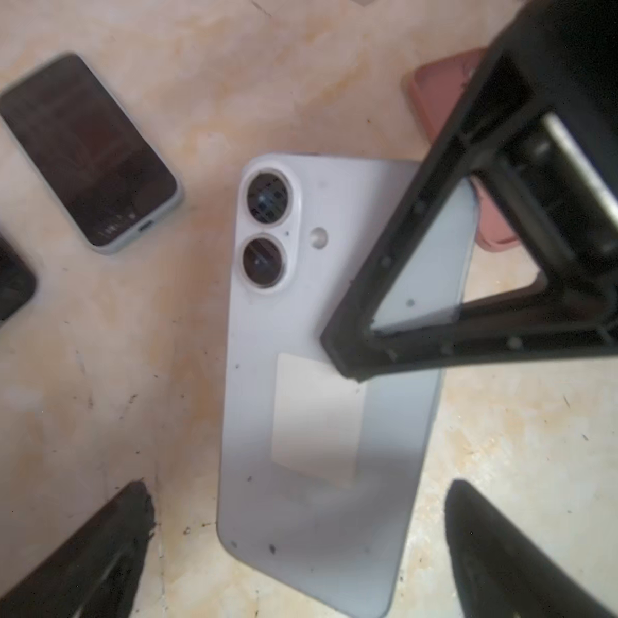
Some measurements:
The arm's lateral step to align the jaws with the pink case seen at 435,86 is 11 cm right.
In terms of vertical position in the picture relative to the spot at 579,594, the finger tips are further up.
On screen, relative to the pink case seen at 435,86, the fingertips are lower.
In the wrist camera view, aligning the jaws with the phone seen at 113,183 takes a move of 12 cm left and 5 cm up.
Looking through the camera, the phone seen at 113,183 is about 24 cm away.
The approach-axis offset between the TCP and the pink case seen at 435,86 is 25 cm.
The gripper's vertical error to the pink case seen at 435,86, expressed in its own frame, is 11 cm up.
